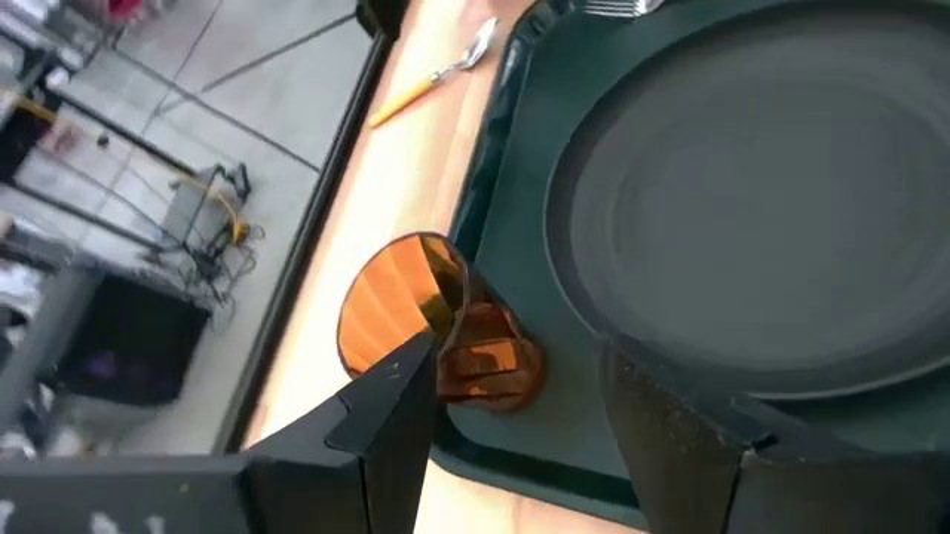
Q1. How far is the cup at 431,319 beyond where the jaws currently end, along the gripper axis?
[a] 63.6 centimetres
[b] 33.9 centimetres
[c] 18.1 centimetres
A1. [c]

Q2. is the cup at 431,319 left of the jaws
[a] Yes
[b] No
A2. [a]

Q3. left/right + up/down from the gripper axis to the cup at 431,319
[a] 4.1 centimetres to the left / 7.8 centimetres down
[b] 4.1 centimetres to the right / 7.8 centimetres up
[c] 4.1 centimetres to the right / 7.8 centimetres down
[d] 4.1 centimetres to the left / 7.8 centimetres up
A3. [a]

